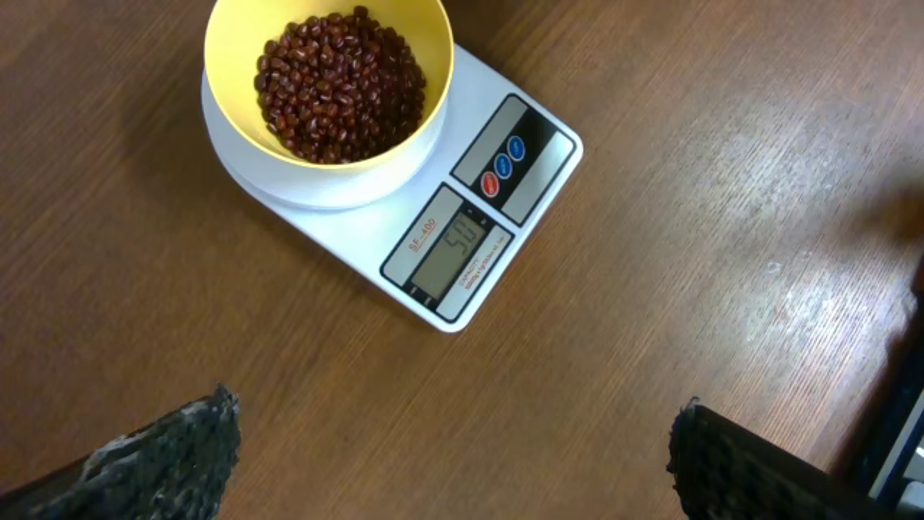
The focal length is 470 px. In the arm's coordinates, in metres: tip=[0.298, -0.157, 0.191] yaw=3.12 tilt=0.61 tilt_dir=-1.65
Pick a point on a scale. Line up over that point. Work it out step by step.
Scale: pixel (351, 236)
Where the gripper would land: (448, 362)
Error right in the image ≈ -0.059 m
Error up in the image ≈ 0.074 m
Image right, in the arm's axes = (cos(yaw), sin(yaw)) = (cos(3.12), sin(3.12)) = (-1.000, 0.022)
Image up, in the arm's axes = (-sin(yaw), cos(yaw)) = (-0.022, -1.000)
Move = error right · image right + error up · image up = -0.059 · (-1.000, 0.022) + 0.074 · (-0.022, -1.000) = (0.057, -0.075) m
New position = tip + move = (0.298, -0.157) + (0.057, -0.075) = (0.355, -0.232) m
Distance to move = √(0.057² + (-0.075)²) = 0.094 m
Lined up before moving (within 0.02 m)? 0.094 ≥ 0.02, so no
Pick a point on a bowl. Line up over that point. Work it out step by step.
Bowl: pixel (228, 72)
Where the gripper would land: (448, 362)
Error right in the image ≈ -0.115 m
Error up in the image ≈ 0.149 m
Image right, in the arm's axes = (cos(yaw), sin(yaw)) = (cos(3.12), sin(3.12)) = (-1.000, 0.022)
Image up, in the arm's axes = (-sin(yaw), cos(yaw)) = (-0.022, -1.000)
Move = error right · image right + error up · image up = -0.115 · (-1.000, 0.022) + 0.149 · (-0.022, -1.000) = (0.112, -0.152) m
New position = tip + move = (0.298, -0.157) + (0.112, -0.152) = (0.410, -0.309) m
Distance to move = √(0.112² + (-0.152)²) = 0.189 m
Lined up before moving (within 0.02 m)? 0.189 ≥ 0.02, so no
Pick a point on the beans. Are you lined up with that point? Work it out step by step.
Beans: pixel (342, 80)
Where the gripper would land: (448, 362)
Error right in the image ≈ -0.061 m
Error up in the image ≈ 0.157 m
Image right, in the arm's axes = (cos(yaw), sin(yaw)) = (cos(3.12), sin(3.12)) = (-1.000, 0.022)
Image up, in the arm's axes = (-sin(yaw), cos(yaw)) = (-0.022, -1.000)
Move = error right · image right + error up · image up = -0.061 · (-1.000, 0.022) + 0.157 · (-0.022, -1.000) = (0.058, -0.158) m
New position = tip + move = (0.298, -0.157) + (0.058, -0.158) = (0.356, -0.315) m
Distance to move = √(0.058² + (-0.158)²) = 0.168 m
Lined up (within 0.02 m)? 0.168 ≥ 0.02, so no
